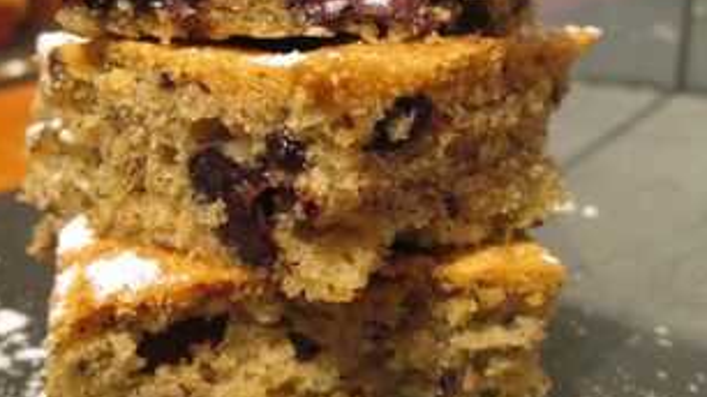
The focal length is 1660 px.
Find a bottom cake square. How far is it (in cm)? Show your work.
Pixel: (292, 377)
Edges: (47, 386), (541, 368)
Span in the image = √((541 − 47)² + (386 − 368)²) = 494 px
Actual span ≈ 5.5 cm
Distance from the camera = focal length × actual span ÷ span in the image = 1660 × 5.5 ÷ 494 = 18.5 cm
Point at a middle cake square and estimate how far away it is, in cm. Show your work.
Pixel: (303, 146)
Edges: (31, 151), (544, 141)
Span in the image = √((544 − 31)² + (151 − 141)²) = 513 px
Actual span ≈ 5.5 cm
Distance from the camera = focal length × actual span ÷ span in the image = 1660 × 5.5 ÷ 513 = 17.8 cm
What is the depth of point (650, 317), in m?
0.220
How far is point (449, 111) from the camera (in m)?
0.178
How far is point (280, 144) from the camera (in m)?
0.174
